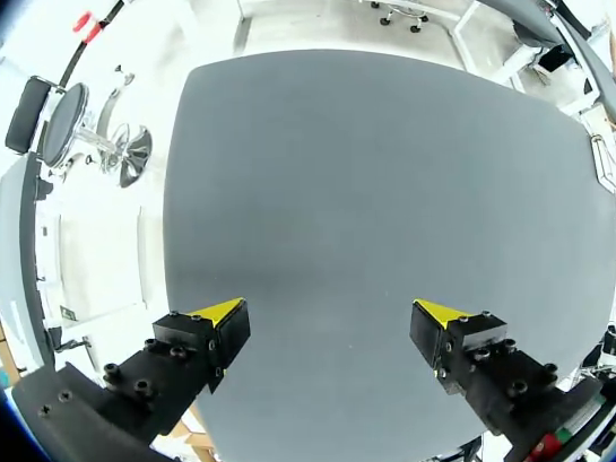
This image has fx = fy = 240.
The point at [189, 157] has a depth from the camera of 11 inches.
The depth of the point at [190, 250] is 11 inches.
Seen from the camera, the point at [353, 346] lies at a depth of 10 inches.
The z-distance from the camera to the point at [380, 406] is 10 inches.
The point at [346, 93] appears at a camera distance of 11 inches.
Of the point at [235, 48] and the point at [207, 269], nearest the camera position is the point at [207, 269].
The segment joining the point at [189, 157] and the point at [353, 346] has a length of 12 inches.
